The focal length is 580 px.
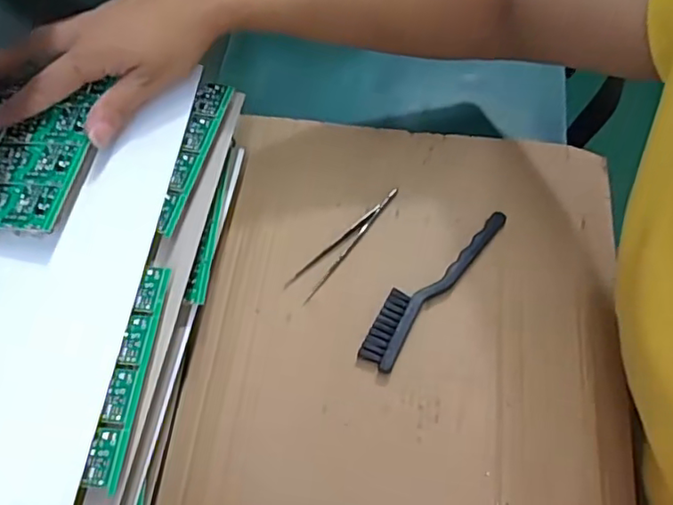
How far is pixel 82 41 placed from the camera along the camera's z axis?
15.40 inches

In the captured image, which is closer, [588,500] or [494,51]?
[588,500]

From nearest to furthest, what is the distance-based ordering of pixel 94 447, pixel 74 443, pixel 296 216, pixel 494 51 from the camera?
pixel 94 447
pixel 74 443
pixel 494 51
pixel 296 216

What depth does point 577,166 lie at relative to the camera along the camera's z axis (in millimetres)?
527

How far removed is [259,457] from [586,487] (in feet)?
0.759

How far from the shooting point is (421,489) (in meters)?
0.412

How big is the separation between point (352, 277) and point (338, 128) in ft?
0.498

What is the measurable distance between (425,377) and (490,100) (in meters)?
0.282

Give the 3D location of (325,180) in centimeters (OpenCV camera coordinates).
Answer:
(-1.0, -6.5, 52.8)

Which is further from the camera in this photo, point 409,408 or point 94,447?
point 409,408

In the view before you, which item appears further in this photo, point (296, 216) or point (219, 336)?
point (296, 216)

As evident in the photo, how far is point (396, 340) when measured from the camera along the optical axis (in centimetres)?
44.7

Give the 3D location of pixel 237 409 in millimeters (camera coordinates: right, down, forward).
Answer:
(-73, 115, 426)

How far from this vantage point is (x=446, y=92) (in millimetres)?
563

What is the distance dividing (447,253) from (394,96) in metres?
0.173

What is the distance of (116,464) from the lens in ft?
1.050

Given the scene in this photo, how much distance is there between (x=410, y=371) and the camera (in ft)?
1.460

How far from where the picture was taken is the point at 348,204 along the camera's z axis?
515 mm

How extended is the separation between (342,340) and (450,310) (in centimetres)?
8.9

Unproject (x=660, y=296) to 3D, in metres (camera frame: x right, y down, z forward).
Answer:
(0.176, 0.024, 0.317)

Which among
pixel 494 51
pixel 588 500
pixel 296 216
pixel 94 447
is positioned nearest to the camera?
pixel 94 447

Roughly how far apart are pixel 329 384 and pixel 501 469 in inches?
5.40

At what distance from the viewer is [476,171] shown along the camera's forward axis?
522 mm
